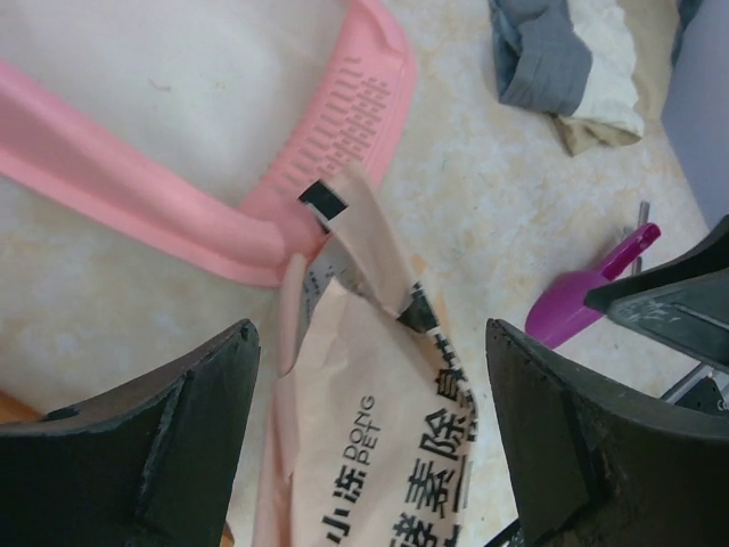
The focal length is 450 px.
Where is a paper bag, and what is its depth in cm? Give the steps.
Position in the image: (370, 435)
Edge pixels: (280, 354), (463, 375)
Size in the image = sqrt((463 - 280)^2 + (375 - 354)^2) = 184 px
Physical size ≈ 9.2 cm
Depth = focal length * physical size / size in the image = 450 * 9.2 / 184 = 22.5 cm
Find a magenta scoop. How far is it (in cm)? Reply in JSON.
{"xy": [558, 316], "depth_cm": 47.7}
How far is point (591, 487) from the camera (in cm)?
7.7
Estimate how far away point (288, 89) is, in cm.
42.4
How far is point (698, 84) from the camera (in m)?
0.65
